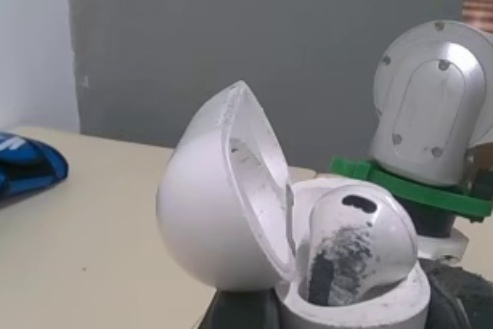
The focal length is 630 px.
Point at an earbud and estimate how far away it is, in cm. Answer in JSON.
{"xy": [362, 230], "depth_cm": 8.6}
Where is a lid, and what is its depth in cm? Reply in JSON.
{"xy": [225, 190], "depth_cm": 7.4}
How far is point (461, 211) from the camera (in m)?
0.275
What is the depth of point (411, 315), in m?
0.076
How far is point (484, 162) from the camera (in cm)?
27.8
